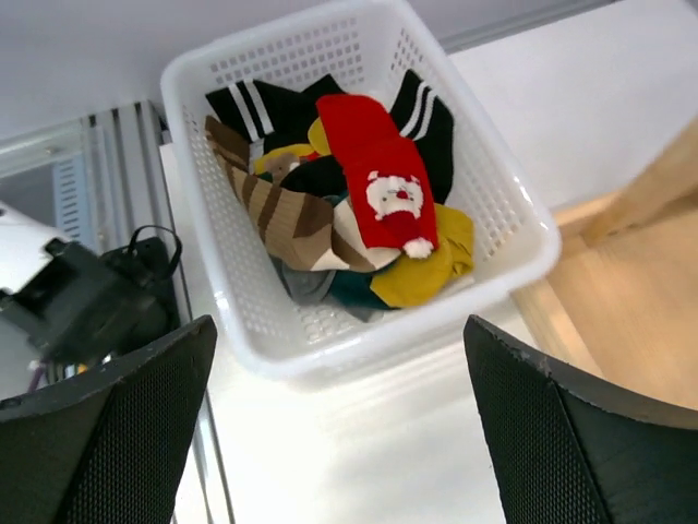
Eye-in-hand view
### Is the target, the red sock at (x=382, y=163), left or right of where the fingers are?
right

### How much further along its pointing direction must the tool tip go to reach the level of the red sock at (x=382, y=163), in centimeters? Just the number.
23.2

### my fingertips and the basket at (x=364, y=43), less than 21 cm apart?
No.

